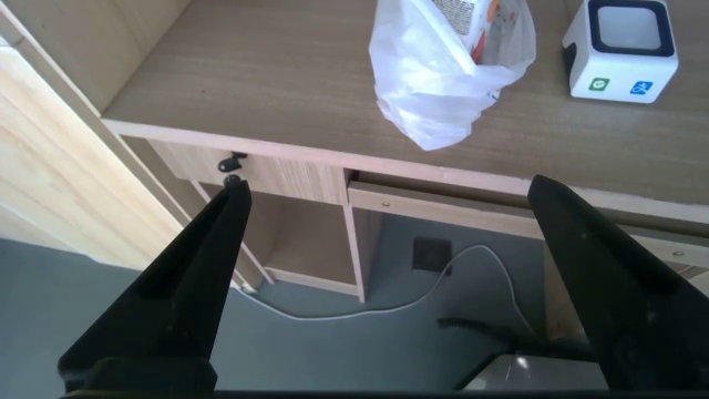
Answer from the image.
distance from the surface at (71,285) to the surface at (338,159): 1.207 m
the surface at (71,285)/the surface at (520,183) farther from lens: the surface at (71,285)
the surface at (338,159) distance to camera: 0.418 m
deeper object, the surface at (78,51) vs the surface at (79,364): the surface at (78,51)
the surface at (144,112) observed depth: 0.455 m
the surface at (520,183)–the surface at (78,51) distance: 0.532 m
